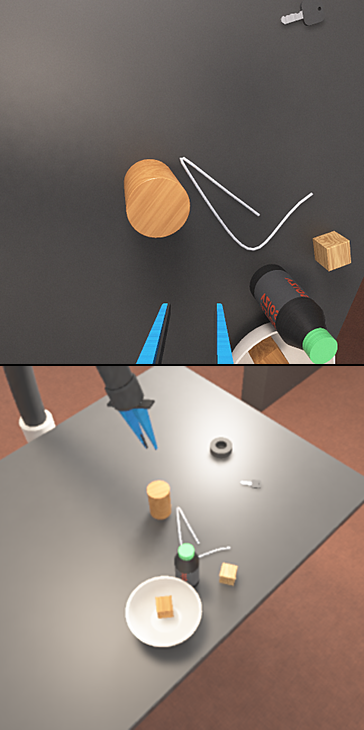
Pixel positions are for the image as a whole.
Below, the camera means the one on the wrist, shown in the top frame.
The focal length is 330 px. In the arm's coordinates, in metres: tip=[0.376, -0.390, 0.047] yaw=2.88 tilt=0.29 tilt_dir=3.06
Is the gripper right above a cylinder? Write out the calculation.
Cylinder: pixel (155, 199)
Spot straight below the gripper: (158, 213)
Gap right in the image ≈ -0.002 m
Gap up in the image ≈ 0.011 m
Image right, in the arm's axes = (cos(yaw), sin(yaw)) = (cos(2.88), sin(2.88)) = (-0.966, 0.259)
Image up, in the arm's axes = (-sin(yaw), cos(yaw)) = (-0.259, -0.966)
Move = gap right × image right + gap up × image up = -0.002 × (-0.966, 0.259) + 0.011 × (-0.259, -0.966) = (-0.001, -0.011) m
New position = tip + move = (0.376, -0.390) + (-0.001, -0.011) = (0.375, -0.401) m
Length of the move = √((-0.001)² + (-0.011)²) = 0.011 m
Lined up (within 0.02 m)? 0.011 < 0.02, so yes
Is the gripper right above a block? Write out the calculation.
Block: pixel (331, 250)
Spot straight below the gripper: (158, 213)
Gap right in the image ≈ 0.211 m
Gap up in the image ≈ -0.087 m
Image right, in the arm's axes = (cos(yaw), sin(yaw)) = (cos(2.88), sin(2.88)) = (-0.966, 0.259)
Image up, in the arm's axes = (-sin(yaw), cos(yaw)) = (-0.259, -0.966)
Move = gap right × image right + gap up × image up = 0.211 × (-0.966, 0.259) + (-0.087) × (-0.259, -0.966) = (-0.181, 0.139) m
New position = tip + move = (0.376, -0.390) + (-0.181, 0.139) = (0.195, -0.251) m
Length of the move = √((-0.181)² + 0.139²) = 0.228 m
Lined up (within 0.02 m)? 0.228 ≥ 0.02, so no
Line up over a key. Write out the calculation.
Key: pixel (307, 13)
Spot straight below the gripper: (158, 213)
Gap right in the image ≈ 0.172 m
Gap up in the image ≈ 0.178 m
Image right, in the arm's axes = (cos(yaw), sin(yaw)) = (cos(2.88), sin(2.88)) = (-0.966, 0.259)
Image up, in the arm's axes = (-sin(yaw), cos(yaw)) = (-0.259, -0.966)
Move = gap right × image right + gap up × image up = 0.172 × (-0.966, 0.259) + 0.178 × (-0.259, -0.966) = (-0.212, -0.127) m
New position = tip + move = (0.376, -0.390) + (-0.212, -0.127) = (0.164, -0.517) m
Length of the move = √((-0.212)² + (-0.127)²) = 0.247 m
Lined up already (within 0.02 m)? 0.247 ≥ 0.02, so no
